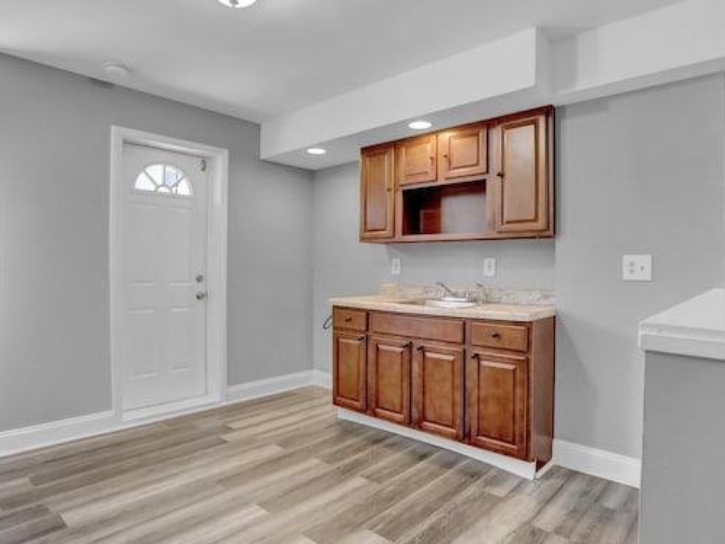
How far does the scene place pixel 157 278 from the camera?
3.72 m

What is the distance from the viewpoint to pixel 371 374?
3.37 metres

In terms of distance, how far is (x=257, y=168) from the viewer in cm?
429

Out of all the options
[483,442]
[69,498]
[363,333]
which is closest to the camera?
[69,498]

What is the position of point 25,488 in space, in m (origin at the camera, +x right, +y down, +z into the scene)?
(-1.79, 1.14, 2.45)

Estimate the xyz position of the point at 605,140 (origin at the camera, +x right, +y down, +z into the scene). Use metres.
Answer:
(1.39, -0.75, 2.70)

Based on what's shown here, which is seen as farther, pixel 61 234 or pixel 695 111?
pixel 61 234

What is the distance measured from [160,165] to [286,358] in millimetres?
2062

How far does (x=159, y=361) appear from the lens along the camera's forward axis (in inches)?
148

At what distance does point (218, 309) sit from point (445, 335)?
2032 millimetres

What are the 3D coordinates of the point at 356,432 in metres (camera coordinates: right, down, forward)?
(-0.04, 1.16, 3.36)

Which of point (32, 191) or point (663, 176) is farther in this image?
point (32, 191)

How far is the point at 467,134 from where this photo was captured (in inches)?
126

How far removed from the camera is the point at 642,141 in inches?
102

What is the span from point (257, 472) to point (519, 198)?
2269mm

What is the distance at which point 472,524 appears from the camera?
217 centimetres

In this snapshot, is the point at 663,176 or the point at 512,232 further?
the point at 512,232

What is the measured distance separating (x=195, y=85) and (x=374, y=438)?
2.82 metres

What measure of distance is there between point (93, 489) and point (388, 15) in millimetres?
2938

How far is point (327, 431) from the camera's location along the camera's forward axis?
11.1 ft

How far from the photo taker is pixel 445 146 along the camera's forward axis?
10.8ft

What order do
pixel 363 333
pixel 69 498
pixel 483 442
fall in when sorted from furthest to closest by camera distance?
1. pixel 363 333
2. pixel 483 442
3. pixel 69 498

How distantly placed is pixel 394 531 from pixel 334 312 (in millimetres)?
1786
